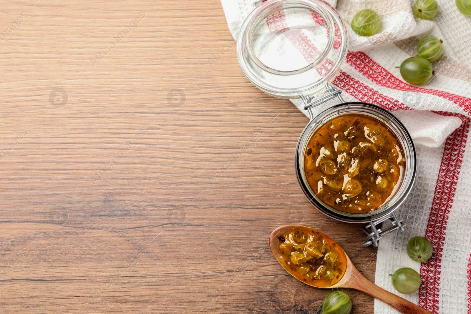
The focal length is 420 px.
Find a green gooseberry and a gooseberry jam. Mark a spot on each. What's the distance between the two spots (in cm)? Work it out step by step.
Green gooseberry: at (416, 70), depth ≈ 32.4 cm
Gooseberry jam: at (353, 163), depth ≈ 30.9 cm
Difference in the image plane ≈ 8.9 cm
Depth difference = 32.4 - 30.9 = 1.5 cm
Straight-line distance = √(difference in the image plane² + depth difference²) = √(8.9² + 1.5²) = 9.0 cm
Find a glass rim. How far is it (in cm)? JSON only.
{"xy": [402, 139], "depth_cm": 31.7}
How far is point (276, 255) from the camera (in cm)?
33.9
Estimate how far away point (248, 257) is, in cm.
34.8
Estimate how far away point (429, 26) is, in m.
0.336
